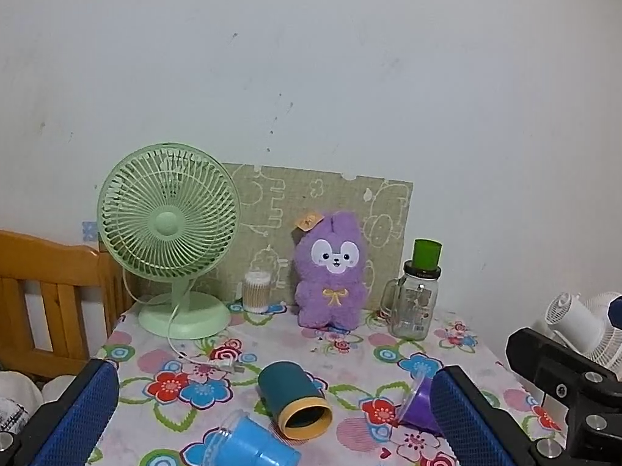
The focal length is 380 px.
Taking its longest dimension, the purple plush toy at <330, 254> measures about 211 mm.
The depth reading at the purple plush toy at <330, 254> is 703 mm.
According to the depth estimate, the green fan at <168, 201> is 526 mm from the camera.
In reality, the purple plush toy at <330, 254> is 124 mm wide.
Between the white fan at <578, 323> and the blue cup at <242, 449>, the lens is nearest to the blue cup.
